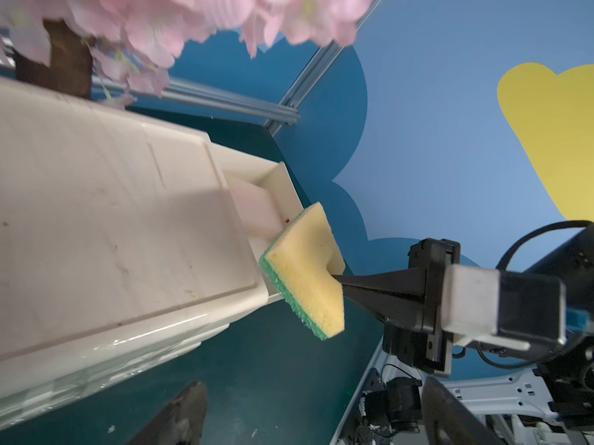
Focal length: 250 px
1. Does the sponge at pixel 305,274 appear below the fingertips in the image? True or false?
false
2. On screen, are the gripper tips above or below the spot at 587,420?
above
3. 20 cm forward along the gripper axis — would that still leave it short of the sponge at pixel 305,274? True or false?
false
